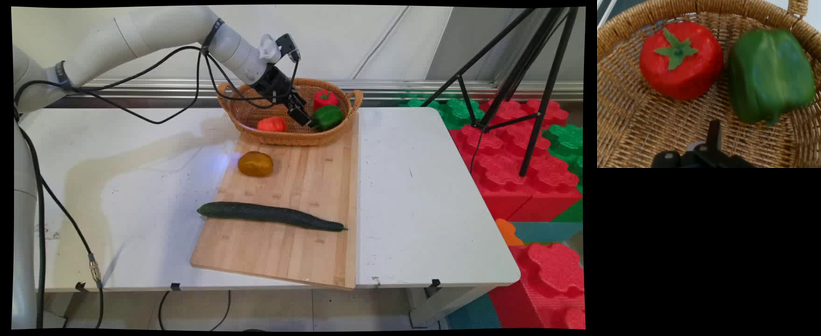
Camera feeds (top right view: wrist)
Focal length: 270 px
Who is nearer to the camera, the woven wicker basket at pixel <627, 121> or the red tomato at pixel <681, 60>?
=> The red tomato
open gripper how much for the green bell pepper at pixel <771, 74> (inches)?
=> 2.9 inches
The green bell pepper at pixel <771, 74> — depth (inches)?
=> 8.4 inches
